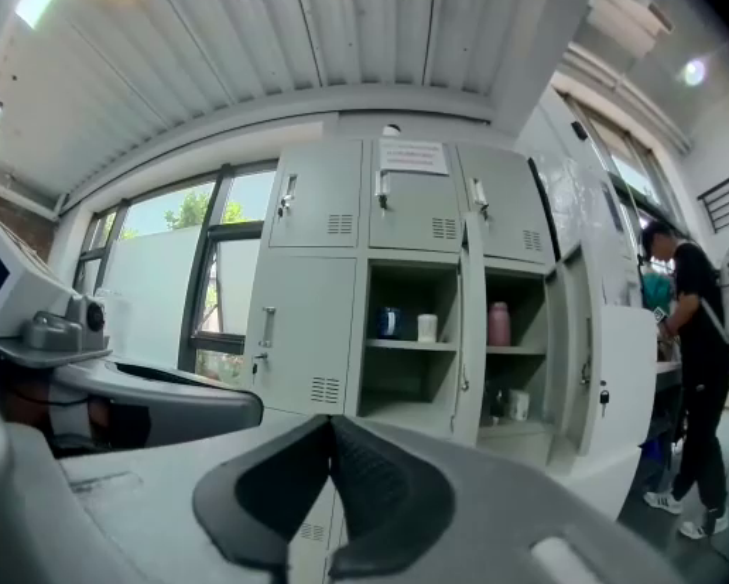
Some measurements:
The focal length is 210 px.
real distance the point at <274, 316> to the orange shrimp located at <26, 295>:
No orange shrimp in this image
lens-to-point at <141, 231> distance:
155 cm
white cup pixel:
<428, 327>
the point at <310, 325> observed depth:
53 cm
